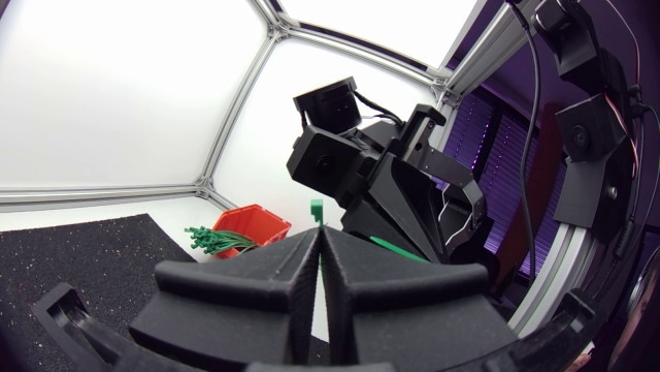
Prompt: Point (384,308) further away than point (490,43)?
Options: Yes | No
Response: No

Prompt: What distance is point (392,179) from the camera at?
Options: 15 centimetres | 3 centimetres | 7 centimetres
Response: 15 centimetres

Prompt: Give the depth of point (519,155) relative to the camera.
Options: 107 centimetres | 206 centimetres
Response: 206 centimetres

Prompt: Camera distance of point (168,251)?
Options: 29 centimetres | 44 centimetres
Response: 44 centimetres

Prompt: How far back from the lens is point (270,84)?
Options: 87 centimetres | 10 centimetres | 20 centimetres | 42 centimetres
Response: 87 centimetres

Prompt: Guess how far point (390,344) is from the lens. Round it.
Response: 3 centimetres.

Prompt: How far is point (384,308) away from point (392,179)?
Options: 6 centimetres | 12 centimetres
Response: 12 centimetres

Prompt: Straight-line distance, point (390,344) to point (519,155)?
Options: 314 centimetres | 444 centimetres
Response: 314 centimetres

